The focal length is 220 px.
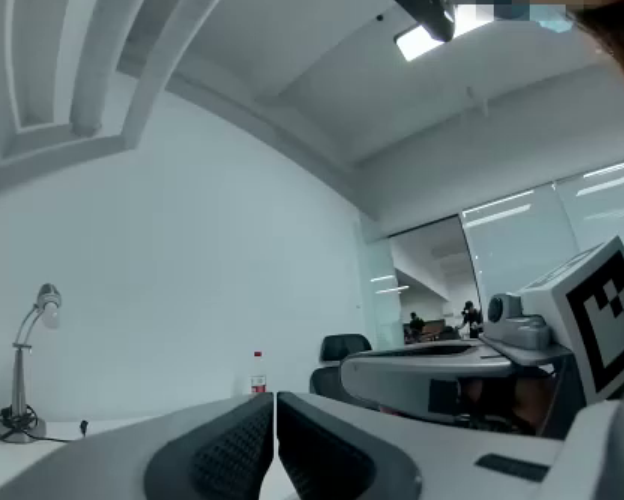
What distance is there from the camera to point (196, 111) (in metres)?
1.148

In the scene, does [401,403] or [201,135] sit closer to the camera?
[401,403]

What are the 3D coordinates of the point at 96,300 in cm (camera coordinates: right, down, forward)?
(-71.8, 14.7, 54.1)

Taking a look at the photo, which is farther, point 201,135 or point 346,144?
point 346,144

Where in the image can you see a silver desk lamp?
[20, 386]

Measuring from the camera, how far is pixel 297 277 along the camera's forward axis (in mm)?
1371

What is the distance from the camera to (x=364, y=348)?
139.0 centimetres

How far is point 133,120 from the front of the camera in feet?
2.260

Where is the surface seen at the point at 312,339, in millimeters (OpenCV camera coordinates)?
(10, 541, 1312)

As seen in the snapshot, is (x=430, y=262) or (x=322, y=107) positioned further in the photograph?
(x=430, y=262)

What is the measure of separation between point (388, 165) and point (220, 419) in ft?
10.640

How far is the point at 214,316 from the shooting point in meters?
0.878

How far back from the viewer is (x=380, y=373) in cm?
11.0

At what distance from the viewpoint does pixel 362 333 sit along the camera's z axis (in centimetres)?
181.4

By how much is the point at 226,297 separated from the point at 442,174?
106.63 inches

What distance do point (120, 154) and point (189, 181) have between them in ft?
1.106

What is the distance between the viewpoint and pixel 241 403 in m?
0.081

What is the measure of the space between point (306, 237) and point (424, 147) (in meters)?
2.189
